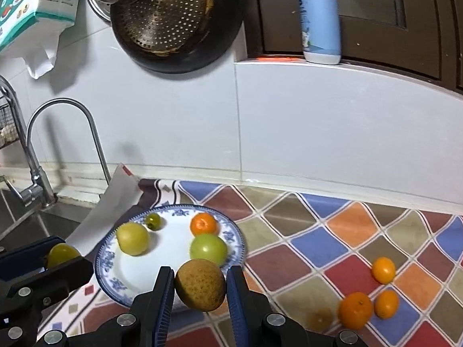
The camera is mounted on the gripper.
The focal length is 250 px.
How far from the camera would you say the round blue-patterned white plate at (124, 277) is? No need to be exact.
32 centimetres
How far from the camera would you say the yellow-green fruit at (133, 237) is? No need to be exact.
34 centimetres
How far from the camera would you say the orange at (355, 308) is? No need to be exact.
20 centimetres
